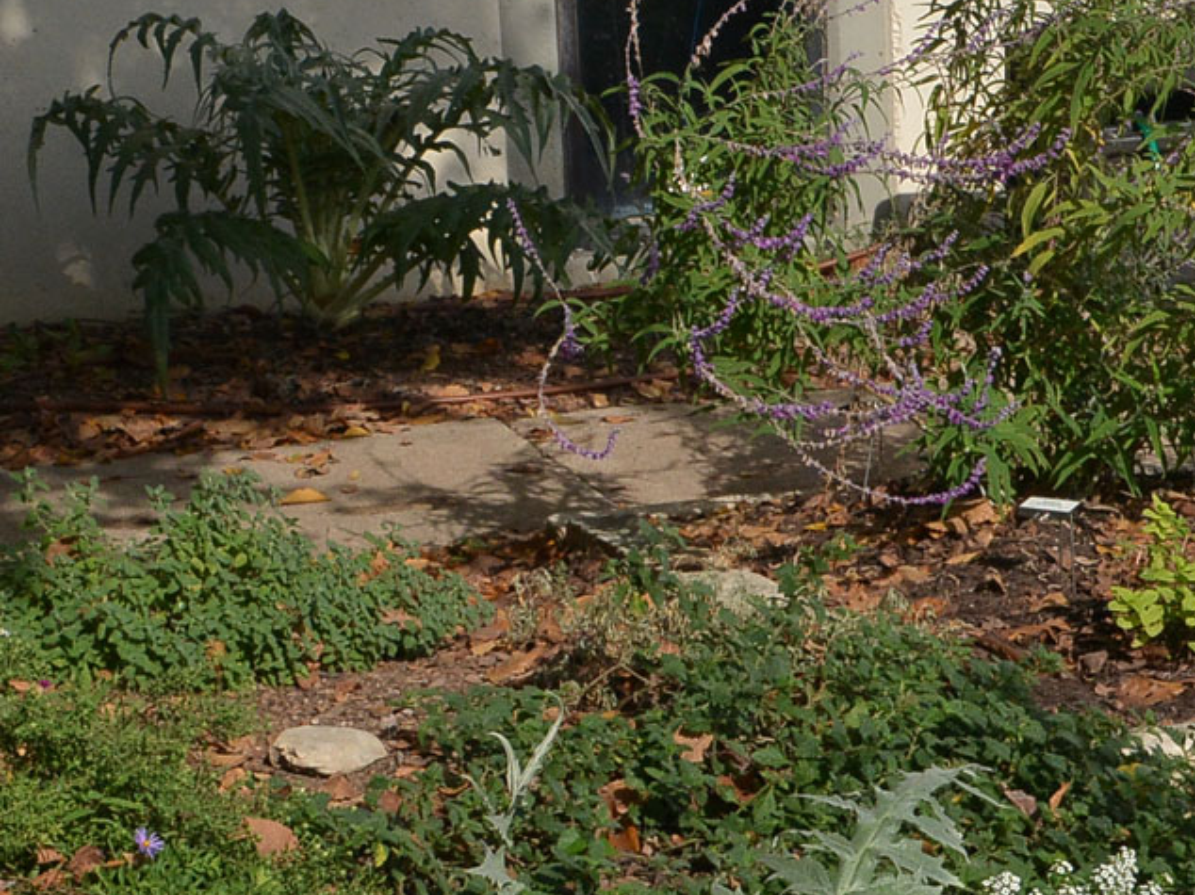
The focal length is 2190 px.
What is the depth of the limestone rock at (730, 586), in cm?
562.1
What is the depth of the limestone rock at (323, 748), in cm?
503.5
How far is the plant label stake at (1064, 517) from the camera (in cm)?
627.0
